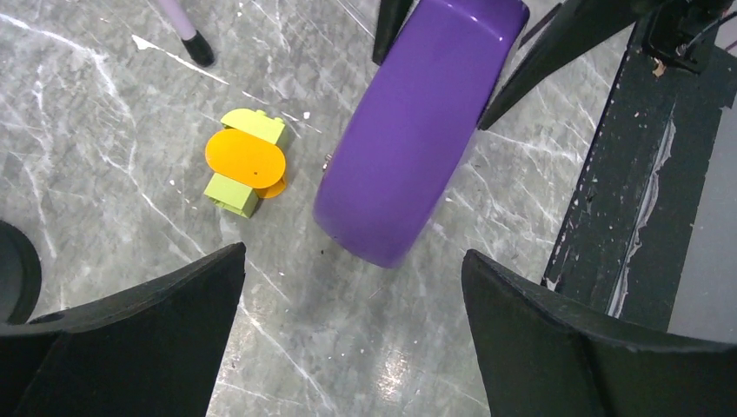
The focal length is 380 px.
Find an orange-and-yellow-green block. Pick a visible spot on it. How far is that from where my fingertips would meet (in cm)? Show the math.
Where the fingertips would meet: at (352, 255), depth: about 14.9 cm
Orange-and-yellow-green block: at (244, 155), depth: about 29.2 cm
Ahead = object depth - fingertip depth = 29.2 - 14.9 = 14.3 cm
Right of the fingertips: about -9.0 cm
Down from the fingertips: about -6.0 cm
Straight-line distance = sqrt(ahead^2 + right^2 + down^2) = sqrt(14.3^2 + (-9.0)^2 + (-6.0)^2) = 17.9 cm
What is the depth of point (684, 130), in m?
0.38
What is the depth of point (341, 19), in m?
0.37
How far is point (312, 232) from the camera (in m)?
0.32
